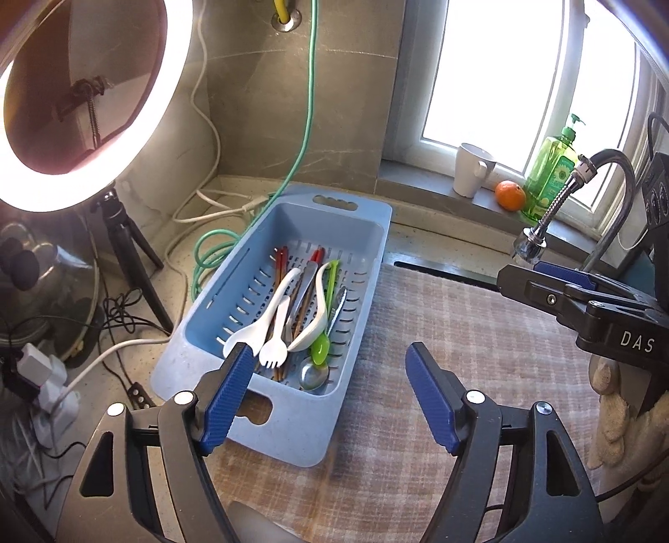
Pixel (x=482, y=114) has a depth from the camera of forty-two centimetres.
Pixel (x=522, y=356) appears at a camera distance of twenty-nine centimetres.
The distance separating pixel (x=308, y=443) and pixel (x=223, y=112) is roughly fifty-six centimetres.
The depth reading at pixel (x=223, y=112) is forty-one centimetres.
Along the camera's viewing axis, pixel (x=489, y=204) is forty-six centimetres out.
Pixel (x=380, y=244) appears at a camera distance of thirty-five centimetres.
